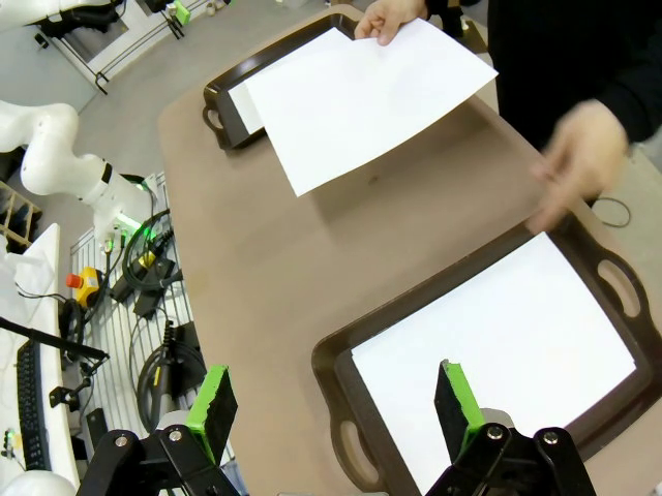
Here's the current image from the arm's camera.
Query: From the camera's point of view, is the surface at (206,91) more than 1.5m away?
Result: No
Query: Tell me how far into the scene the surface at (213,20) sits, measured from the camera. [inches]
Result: Approx. 128.1in
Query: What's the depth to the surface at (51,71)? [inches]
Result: Approx. 119.9in
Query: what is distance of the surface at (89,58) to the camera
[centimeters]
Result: Approx. 331.2cm
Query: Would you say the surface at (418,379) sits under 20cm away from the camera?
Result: No
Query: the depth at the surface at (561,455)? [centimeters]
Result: Approx. 7.8cm
